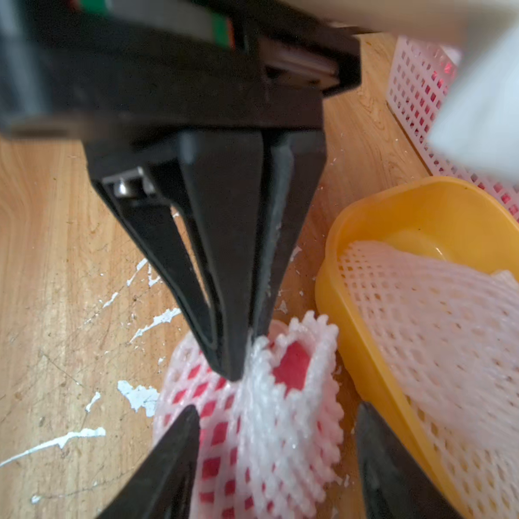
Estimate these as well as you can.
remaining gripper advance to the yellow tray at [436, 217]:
179 millimeters.
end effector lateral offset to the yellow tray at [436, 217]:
136 millimeters right.
